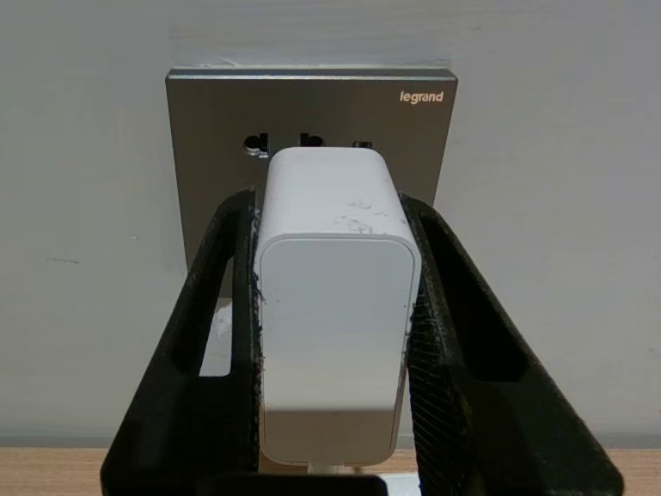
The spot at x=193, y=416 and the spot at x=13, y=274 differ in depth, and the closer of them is the spot at x=193, y=416.
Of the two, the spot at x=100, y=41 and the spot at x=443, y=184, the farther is the spot at x=443, y=184.
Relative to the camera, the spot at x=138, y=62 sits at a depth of 15 cm.
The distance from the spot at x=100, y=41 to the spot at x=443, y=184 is 11 cm.
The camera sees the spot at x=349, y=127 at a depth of 16 cm.
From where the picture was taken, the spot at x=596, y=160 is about 19 cm away.
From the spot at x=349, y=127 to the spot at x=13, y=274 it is 12 cm.
